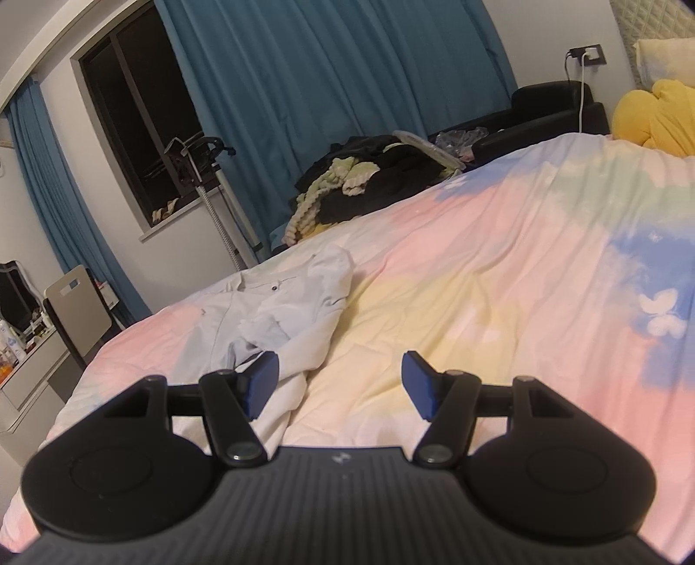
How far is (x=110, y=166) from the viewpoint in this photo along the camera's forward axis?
4.973 ft

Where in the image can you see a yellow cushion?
(656, 117)

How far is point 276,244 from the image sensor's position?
1484 mm

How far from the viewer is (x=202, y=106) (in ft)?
4.342

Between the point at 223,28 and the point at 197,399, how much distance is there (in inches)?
71.97

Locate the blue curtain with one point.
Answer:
(326, 65)

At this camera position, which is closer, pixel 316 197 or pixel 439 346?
pixel 439 346

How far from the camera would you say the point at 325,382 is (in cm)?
32.1

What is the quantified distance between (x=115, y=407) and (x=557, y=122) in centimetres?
129.0

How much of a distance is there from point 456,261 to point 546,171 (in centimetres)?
30.4

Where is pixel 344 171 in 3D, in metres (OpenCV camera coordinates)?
(0.019, -0.451, 1.293)

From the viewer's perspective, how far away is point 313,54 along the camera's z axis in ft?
4.377

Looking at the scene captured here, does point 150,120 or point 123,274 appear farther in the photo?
point 123,274

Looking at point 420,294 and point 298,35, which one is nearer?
point 420,294

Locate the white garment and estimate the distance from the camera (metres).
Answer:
(278, 313), 0.482 metres

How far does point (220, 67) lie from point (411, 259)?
1.507m

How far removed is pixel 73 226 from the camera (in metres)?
1.521

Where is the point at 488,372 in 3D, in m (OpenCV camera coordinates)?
(0.132, 0.081, 0.258)

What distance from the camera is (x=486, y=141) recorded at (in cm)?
92.2

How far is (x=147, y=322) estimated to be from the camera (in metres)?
0.708
